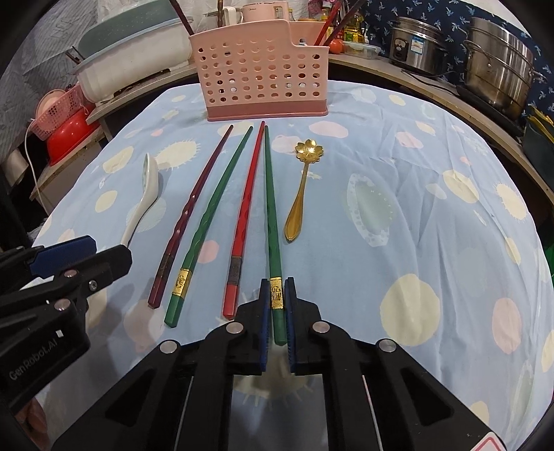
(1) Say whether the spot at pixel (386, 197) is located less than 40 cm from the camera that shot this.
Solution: Yes.
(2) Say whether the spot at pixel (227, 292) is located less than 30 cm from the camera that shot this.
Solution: Yes.
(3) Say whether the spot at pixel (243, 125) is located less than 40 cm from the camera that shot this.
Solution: Yes.
